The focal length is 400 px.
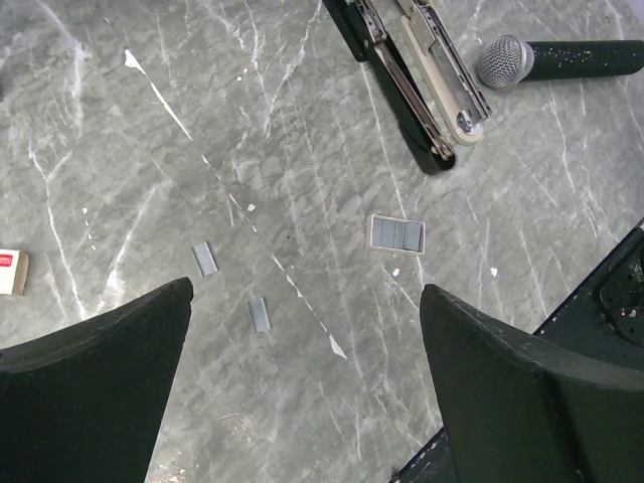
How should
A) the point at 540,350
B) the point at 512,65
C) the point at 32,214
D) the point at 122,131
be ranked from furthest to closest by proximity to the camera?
the point at 512,65 → the point at 122,131 → the point at 32,214 → the point at 540,350

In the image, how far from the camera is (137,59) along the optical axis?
33.6cm

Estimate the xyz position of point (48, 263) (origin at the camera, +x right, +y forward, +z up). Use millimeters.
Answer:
(-202, 290, -14)

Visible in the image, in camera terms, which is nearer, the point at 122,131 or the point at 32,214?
the point at 32,214

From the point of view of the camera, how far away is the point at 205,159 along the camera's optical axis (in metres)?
0.335

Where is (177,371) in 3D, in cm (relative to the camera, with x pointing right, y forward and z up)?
(-10.9, 29.9, -9.7)

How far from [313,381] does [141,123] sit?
0.847ft

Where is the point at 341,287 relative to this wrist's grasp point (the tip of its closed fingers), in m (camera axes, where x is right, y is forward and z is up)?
(0.024, 0.197, -0.020)

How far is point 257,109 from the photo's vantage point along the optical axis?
0.356m

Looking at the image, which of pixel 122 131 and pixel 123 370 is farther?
pixel 122 131

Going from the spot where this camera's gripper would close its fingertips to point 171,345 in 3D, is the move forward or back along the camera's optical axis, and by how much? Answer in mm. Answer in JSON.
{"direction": "back", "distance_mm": 19}

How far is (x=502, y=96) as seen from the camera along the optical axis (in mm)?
437

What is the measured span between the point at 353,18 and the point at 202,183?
217 mm

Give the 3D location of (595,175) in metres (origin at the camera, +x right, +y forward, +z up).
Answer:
(0.318, 0.452, 0.079)

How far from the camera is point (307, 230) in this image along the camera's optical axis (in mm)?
347

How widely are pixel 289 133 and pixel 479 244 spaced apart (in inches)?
8.47

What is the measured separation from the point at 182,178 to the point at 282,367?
6.94 inches

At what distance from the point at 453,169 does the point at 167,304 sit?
34.3 centimetres

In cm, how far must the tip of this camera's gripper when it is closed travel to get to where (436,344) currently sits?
5.1

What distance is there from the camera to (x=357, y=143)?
377 mm

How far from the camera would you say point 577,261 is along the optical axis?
42.1 centimetres

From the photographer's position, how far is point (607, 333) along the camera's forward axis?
1.339 ft

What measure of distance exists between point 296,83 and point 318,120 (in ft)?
0.137

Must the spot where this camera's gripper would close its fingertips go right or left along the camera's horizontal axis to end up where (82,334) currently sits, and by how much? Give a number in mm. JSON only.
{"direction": "left", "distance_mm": 50}

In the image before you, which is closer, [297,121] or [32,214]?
[32,214]

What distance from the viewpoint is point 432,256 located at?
1.230ft

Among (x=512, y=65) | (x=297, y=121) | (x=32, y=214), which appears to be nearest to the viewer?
(x=32, y=214)
